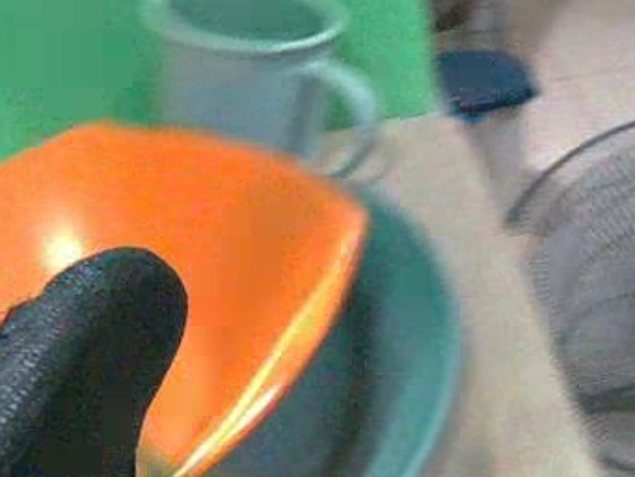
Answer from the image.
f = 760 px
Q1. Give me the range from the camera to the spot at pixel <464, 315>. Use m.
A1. About 0.274m.

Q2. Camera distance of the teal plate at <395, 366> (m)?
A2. Depth: 0.216m.

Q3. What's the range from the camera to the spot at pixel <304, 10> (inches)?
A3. It's about 13.5in away.

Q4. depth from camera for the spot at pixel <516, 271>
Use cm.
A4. Estimated at 29.2cm.

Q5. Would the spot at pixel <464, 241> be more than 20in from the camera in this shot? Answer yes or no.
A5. no

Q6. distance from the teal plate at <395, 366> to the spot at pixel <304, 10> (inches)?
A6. Straight line: 7.4in.

